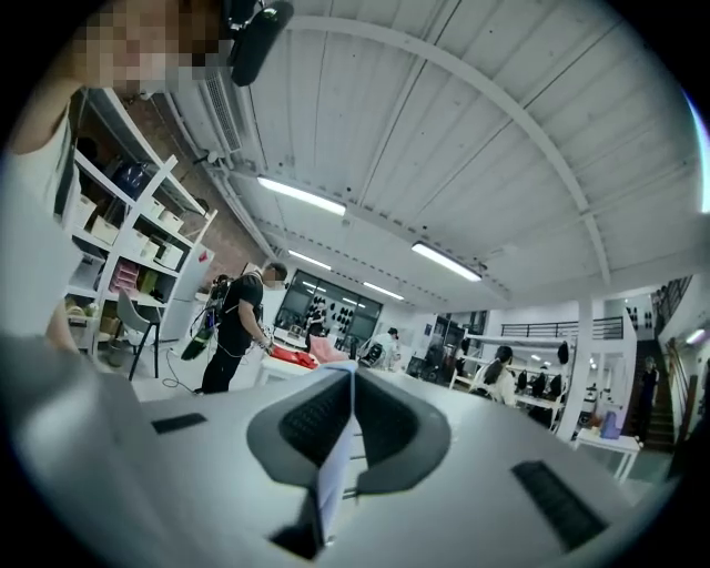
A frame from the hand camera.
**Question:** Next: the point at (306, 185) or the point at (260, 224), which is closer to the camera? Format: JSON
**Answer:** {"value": "point at (306, 185)"}

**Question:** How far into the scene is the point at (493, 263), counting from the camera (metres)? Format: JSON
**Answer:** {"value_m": 2.26}

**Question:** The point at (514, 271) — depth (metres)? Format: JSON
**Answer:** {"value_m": 2.17}

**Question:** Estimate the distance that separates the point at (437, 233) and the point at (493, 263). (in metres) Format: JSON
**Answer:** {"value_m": 1.09}

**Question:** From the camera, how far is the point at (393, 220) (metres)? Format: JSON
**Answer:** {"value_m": 2.33}

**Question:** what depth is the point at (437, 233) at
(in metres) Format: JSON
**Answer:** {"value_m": 2.22}

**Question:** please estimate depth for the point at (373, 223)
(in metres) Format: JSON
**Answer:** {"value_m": 2.26}

